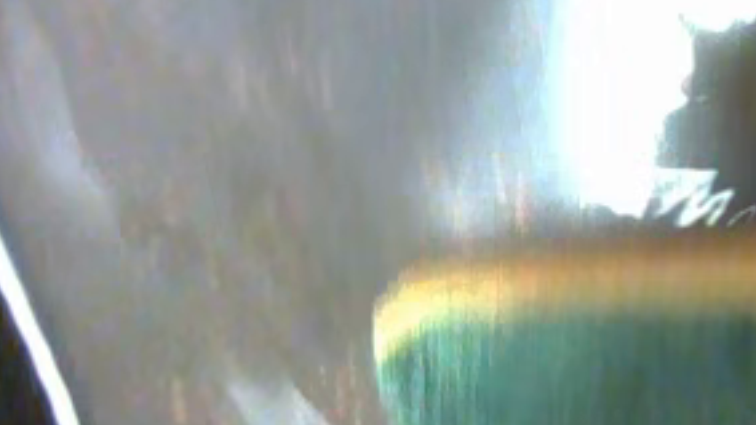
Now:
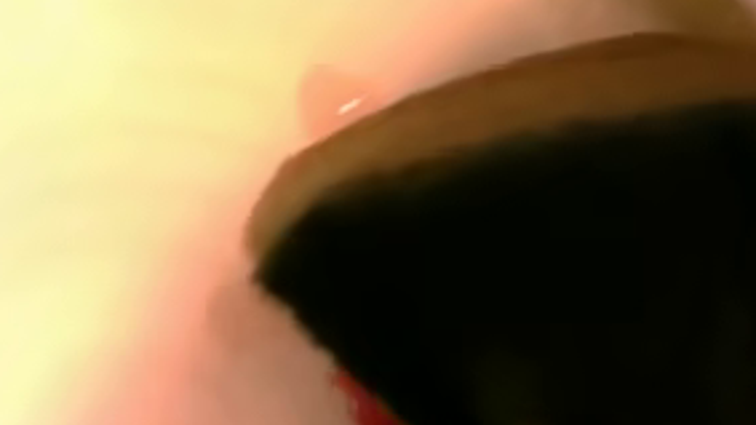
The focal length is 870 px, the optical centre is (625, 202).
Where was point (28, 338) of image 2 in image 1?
out of view
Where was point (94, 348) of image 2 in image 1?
out of view
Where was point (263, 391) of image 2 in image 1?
out of view
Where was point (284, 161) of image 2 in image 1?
out of view
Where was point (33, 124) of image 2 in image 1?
out of view
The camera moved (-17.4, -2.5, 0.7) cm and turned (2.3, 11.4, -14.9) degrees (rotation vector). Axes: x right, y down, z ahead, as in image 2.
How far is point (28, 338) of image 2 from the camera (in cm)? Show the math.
Same point in image 1: out of view, so can't triangulate
Estimated depth ≈ 10.6 cm
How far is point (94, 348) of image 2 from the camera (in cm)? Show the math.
Same point in image 1: out of view, so can't triangulate
Estimated depth ≈ 10.7 cm
